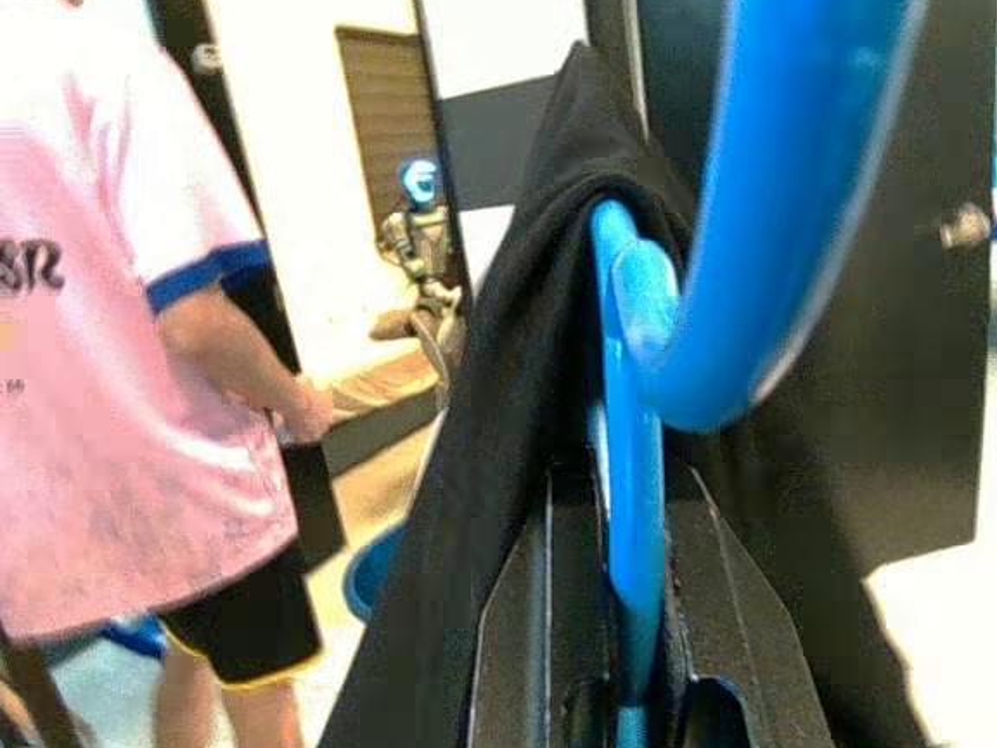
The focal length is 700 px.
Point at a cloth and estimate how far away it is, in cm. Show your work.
Location: (144, 483)
Endpoints: (147, 44), (147, 606)
Size in pixels = 606 - 44 = 562 px
Real size ≈ 60.9 cm
Distance from the camera = focal length · real size / size in pixels = 700 · 60.9 / 562 = 75.9 cm
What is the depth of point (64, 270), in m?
0.680
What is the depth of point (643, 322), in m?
0.064
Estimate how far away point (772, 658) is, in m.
0.065
